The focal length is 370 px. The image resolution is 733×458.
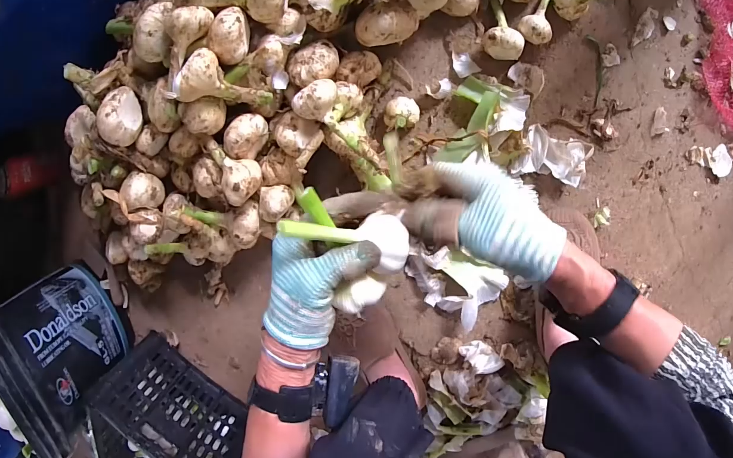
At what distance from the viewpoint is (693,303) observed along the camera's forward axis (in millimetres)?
396

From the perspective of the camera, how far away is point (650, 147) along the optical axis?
365mm

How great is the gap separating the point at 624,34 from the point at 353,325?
0.524 meters

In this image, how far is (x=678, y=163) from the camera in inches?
14.03

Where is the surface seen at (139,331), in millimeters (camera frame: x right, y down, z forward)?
(-479, 191, 628)

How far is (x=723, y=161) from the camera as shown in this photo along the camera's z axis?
12.84 inches

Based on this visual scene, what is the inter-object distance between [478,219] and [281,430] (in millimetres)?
239

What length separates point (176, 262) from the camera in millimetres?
544

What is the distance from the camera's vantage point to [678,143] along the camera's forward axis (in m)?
0.350

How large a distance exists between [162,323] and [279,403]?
1.553 ft

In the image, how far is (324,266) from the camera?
268mm

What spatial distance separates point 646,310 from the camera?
0.214 meters

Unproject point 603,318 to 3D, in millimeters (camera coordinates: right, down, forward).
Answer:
(173, 67, 224)

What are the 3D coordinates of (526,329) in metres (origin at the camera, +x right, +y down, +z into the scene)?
(0.219, 0.140, 0.460)

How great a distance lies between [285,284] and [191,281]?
374mm

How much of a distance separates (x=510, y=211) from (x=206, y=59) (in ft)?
0.977

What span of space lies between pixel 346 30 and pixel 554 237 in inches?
12.43

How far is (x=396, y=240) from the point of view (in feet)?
0.919
